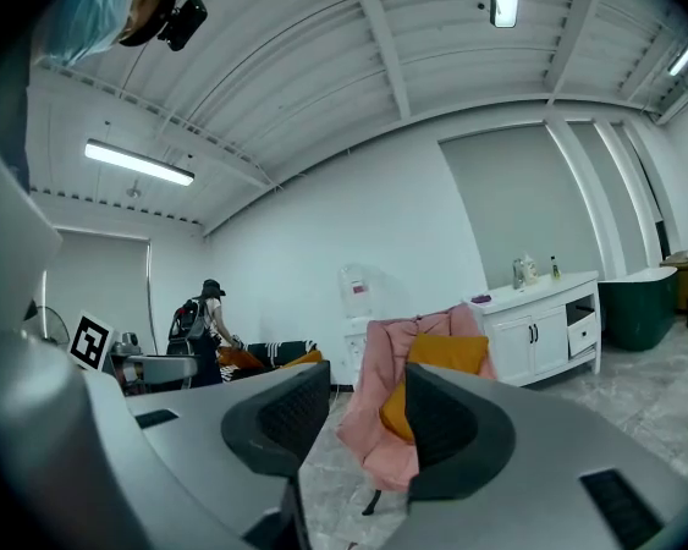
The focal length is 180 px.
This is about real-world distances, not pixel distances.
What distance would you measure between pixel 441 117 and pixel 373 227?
156.7 cm

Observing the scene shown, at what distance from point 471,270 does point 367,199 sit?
126.3 cm

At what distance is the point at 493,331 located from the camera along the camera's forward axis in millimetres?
951

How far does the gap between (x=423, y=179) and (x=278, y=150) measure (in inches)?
68.79

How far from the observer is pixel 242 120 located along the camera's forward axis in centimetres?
143.8

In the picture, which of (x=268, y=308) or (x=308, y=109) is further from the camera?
(x=268, y=308)

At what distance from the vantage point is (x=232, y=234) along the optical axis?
2.87 meters

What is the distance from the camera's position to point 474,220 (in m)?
1.47

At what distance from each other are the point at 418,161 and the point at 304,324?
2.22 metres

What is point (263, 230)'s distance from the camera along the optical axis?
2527 millimetres

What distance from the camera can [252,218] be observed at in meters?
2.67

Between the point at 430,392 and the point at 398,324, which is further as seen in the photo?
the point at 398,324

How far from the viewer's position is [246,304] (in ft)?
8.61

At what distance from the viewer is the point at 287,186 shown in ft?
7.83

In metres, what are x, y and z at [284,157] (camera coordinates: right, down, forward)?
(-0.794, -1.503, 2.100)

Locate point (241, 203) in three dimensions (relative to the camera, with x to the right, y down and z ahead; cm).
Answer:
(-160.0, -109.0, 259.1)

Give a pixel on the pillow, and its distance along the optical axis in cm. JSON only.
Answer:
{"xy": [452, 353], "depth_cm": 70.6}

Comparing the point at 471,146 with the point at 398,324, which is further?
the point at 471,146
